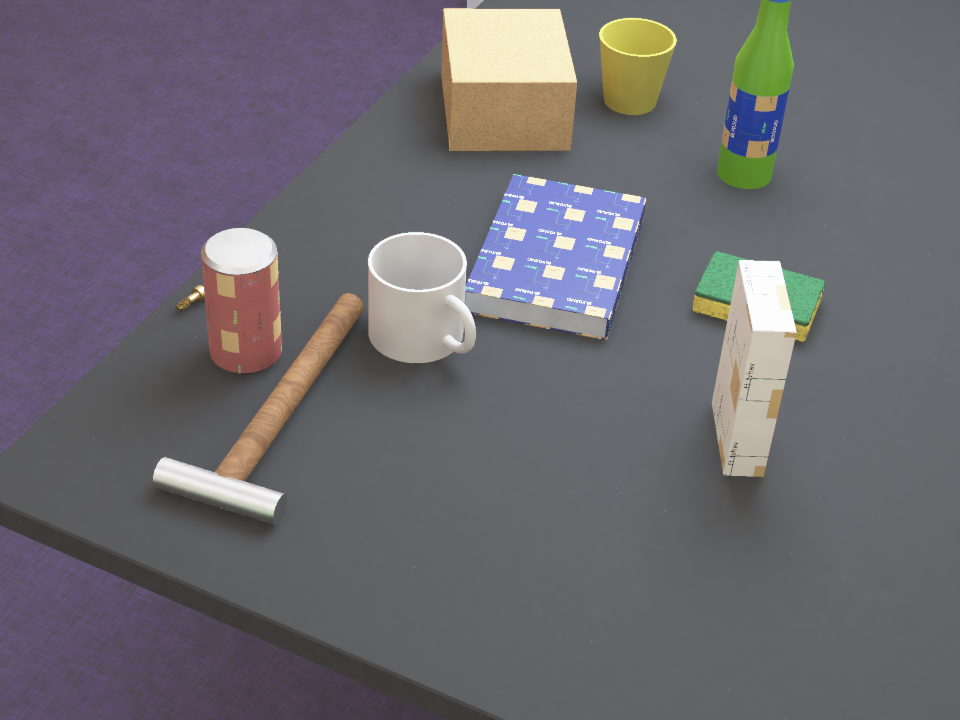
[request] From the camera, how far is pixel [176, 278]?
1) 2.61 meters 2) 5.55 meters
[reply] 1
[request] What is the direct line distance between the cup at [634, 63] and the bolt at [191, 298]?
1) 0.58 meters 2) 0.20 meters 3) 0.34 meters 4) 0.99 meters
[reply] 1
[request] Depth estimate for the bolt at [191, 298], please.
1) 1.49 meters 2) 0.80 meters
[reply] 1
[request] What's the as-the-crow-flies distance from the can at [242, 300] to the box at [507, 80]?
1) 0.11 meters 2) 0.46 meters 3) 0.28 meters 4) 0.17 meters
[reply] 2
